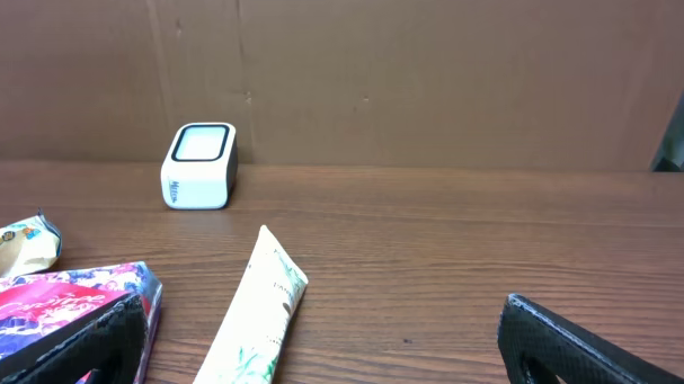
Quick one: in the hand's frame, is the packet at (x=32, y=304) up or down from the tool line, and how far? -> 126 millimeters down
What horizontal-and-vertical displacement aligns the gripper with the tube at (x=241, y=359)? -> 53 millimeters left and 138 millimeters down
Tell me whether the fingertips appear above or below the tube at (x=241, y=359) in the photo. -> above
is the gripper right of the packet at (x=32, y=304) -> yep
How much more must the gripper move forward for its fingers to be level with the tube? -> 98 millimeters
